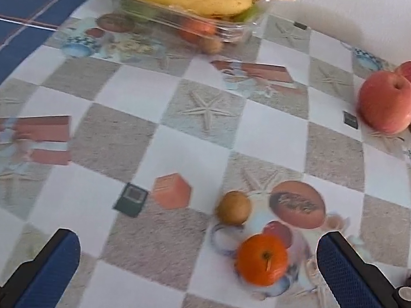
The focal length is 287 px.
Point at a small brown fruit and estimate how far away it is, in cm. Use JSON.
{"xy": [233, 207], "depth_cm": 19.9}
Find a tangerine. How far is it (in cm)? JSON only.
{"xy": [262, 260], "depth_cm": 17.7}
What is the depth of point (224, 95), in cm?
28.2
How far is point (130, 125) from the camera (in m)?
0.250
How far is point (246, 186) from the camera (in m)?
0.234
